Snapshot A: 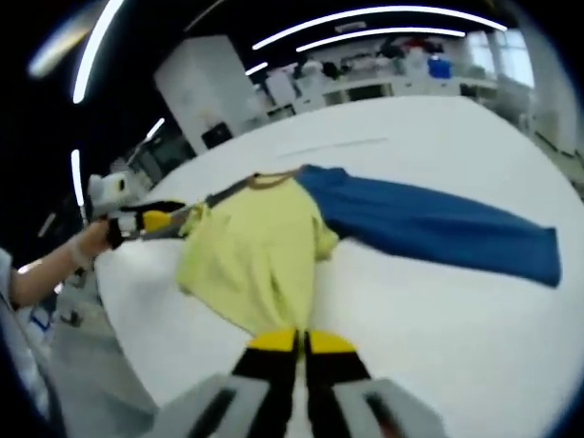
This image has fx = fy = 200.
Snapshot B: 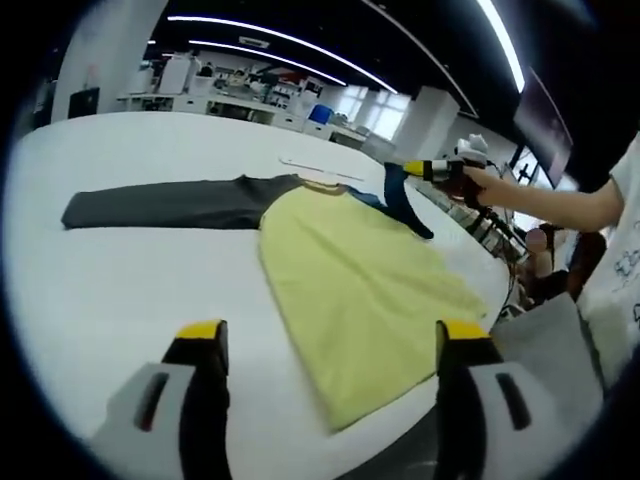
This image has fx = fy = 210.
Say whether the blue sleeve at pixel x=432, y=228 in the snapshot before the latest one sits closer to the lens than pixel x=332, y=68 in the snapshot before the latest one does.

yes

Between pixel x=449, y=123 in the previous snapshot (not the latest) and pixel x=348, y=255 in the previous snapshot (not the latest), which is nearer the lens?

pixel x=348, y=255 in the previous snapshot (not the latest)

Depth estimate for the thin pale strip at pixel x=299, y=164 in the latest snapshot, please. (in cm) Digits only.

57.3

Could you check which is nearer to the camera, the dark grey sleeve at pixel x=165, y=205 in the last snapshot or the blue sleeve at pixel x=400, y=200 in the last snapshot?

dark grey sleeve

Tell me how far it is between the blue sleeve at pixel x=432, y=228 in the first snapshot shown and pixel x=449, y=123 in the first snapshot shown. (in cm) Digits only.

42.4

